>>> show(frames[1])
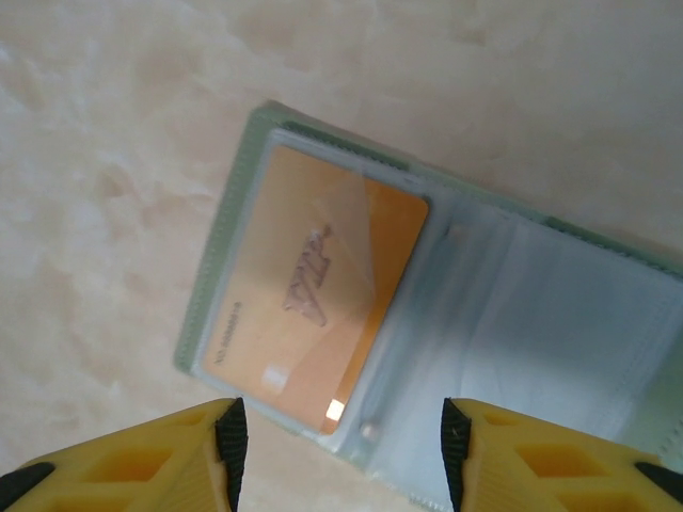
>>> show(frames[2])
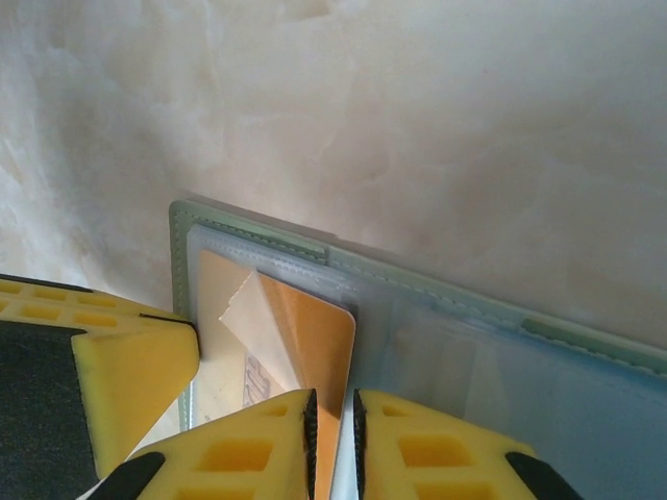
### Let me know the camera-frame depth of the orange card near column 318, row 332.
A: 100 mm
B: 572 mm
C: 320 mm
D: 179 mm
A

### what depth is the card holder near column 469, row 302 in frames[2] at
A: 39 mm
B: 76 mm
B

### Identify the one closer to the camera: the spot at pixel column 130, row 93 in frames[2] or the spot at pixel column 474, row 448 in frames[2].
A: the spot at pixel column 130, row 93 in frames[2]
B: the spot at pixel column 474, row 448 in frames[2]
B

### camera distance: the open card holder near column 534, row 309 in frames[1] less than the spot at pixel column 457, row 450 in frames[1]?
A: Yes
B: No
B

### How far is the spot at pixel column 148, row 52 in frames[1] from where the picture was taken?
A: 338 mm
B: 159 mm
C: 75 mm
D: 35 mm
B

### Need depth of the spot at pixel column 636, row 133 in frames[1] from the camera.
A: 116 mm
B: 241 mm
A

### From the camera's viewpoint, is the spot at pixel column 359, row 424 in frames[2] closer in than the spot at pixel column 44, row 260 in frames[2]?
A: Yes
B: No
A

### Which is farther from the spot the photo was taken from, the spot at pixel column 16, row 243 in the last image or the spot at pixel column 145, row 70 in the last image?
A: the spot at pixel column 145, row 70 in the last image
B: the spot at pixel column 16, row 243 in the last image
B

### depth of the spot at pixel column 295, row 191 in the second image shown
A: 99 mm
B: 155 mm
A

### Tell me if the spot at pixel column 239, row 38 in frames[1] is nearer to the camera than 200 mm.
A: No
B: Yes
B

